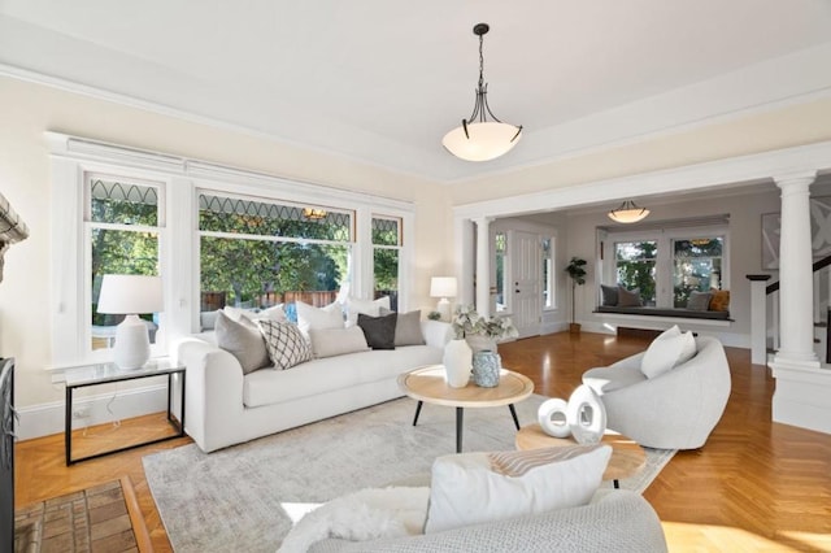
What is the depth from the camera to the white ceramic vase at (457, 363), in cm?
263.7
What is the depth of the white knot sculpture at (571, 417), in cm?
184.8
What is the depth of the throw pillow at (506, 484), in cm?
79.4
